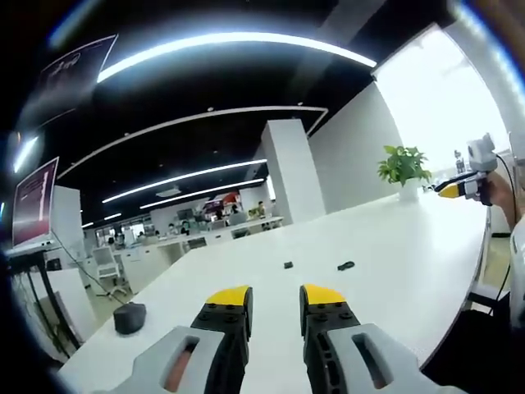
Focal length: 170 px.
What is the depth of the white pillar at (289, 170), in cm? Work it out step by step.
Actual span ≈ 89.4 cm
Edge pixels: (270, 175), (313, 164)
Span in pixels = sqrt((313 - 270)^2 + (175 - 164)^2) = 44 px
Distance = focal length * actual span / span in pixels = 170 * 89.4 / 44 = 345.4 cm
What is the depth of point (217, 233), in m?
2.42
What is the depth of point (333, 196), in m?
3.66
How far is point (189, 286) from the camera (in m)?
0.36
